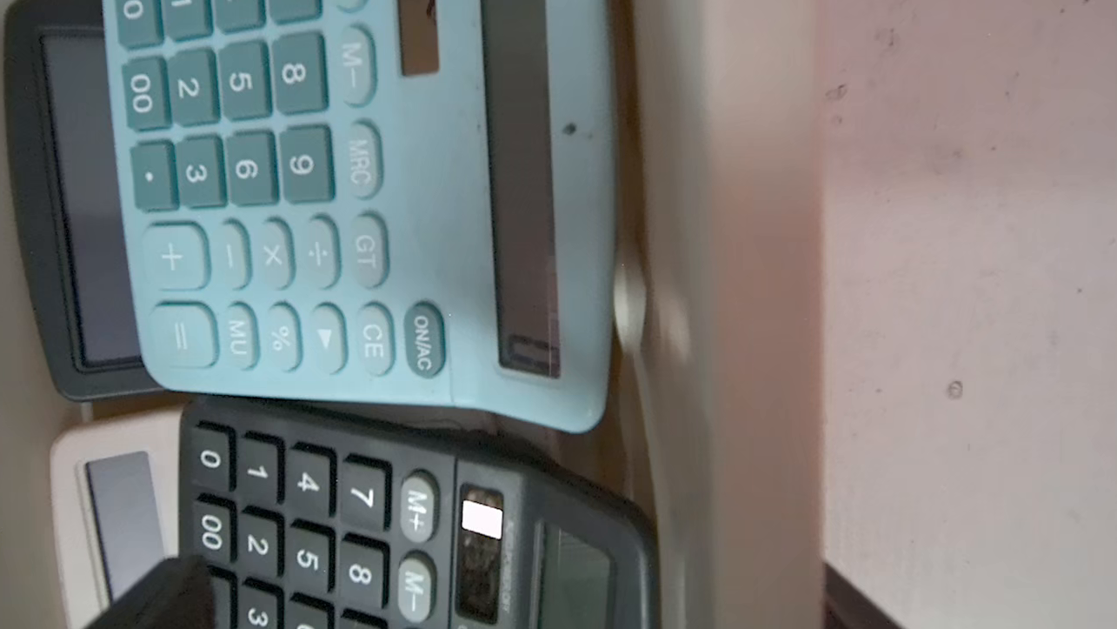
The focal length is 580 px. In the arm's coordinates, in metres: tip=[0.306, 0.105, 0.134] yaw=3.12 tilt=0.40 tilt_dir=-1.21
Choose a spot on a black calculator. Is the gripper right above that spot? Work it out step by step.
Black calculator: pixel (435, 583)
Spot straight below the gripper: (536, 465)
Gap right in the picture: about -0.026 m
Gap up in the picture: about -0.034 m
Picture right, in the arm's axes = (cos(yaw), sin(yaw)) = (cos(3.12), sin(3.12)) = (-1.000, 0.022)
Picture up, in the arm's axes = (-sin(yaw), cos(yaw)) = (-0.022, -1.000)
Move = gap right * picture right + gap up * picture up = -0.026 * (-1.000, 0.022) + (-0.034) * (-0.022, -1.000) = (0.027, 0.033) m
Goal = tip + move = (0.306, 0.105) + (0.027, 0.033) = (0.333, 0.138) m
Distance to move = sqrt(0.027^2 + 0.033^2) = 0.043 m
Lined up (within 0.02 m)? 0.043 >= 0.02, so no
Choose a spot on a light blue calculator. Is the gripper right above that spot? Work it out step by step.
Light blue calculator: pixel (360, 57)
Spot straight below the gripper: (536, 465)
Gap right in the picture: about -0.045 m
Gap up in the picture: about 0.091 m
Picture right, in the arm's axes = (cos(yaw), sin(yaw)) = (cos(3.12), sin(3.12)) = (-1.000, 0.022)
Picture up, in the arm's axes = (-sin(yaw), cos(yaw)) = (-0.022, -1.000)
Move = gap right * picture right + gap up * picture up = -0.045 * (-1.000, 0.022) + 0.091 * (-0.022, -1.000) = (0.043, -0.092) m
Goal = tip + move = (0.306, 0.105) + (0.043, -0.092) = (0.349, 0.013) m
Distance to move = sqrt(0.043^2 + (-0.092)^2) = 0.102 m
Lined up (within 0.02 m)? 0.102 >= 0.02, so no
